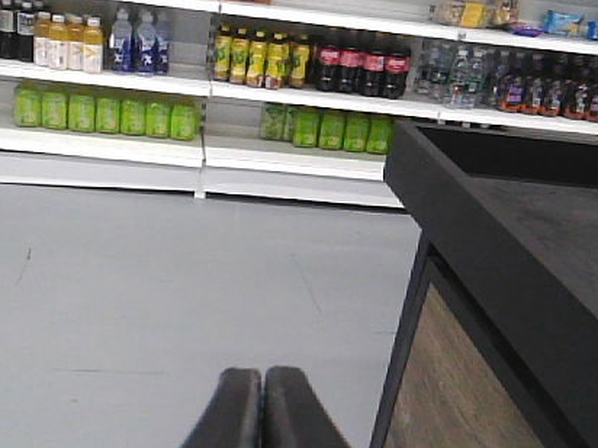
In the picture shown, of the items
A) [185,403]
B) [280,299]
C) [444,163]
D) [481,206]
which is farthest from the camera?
[280,299]

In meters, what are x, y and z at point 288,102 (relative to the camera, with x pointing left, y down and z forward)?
(0.044, -0.475, 2.811)

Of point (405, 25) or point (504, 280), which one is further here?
point (405, 25)

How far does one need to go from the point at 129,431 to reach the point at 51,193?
1.378 metres

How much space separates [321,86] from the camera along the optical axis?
2.929m

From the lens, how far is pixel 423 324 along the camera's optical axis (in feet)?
3.824

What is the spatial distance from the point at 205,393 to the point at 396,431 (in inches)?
22.58

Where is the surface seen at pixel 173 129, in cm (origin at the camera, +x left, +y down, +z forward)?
(50.9, -38.2, 289.6)

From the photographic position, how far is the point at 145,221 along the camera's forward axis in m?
2.521

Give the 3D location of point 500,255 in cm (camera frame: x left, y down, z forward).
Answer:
(-21.6, 3.5, 78.6)

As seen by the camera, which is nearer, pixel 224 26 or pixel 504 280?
pixel 504 280

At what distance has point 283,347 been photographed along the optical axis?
1.896m

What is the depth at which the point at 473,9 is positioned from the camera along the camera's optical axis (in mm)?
2870

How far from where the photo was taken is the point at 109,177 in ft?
8.915

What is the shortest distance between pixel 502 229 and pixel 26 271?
1630 mm

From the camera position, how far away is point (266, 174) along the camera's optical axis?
9.275 ft

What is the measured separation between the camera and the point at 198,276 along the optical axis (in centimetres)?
220.2

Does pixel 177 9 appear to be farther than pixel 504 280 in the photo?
Yes

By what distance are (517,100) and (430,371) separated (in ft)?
6.962

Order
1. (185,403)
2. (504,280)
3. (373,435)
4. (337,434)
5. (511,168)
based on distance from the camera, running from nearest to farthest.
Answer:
(337,434) < (504,280) < (511,168) < (373,435) < (185,403)

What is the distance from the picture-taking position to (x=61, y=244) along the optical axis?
225.7 cm

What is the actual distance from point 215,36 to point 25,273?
1.263m

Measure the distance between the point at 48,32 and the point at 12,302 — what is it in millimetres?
1135
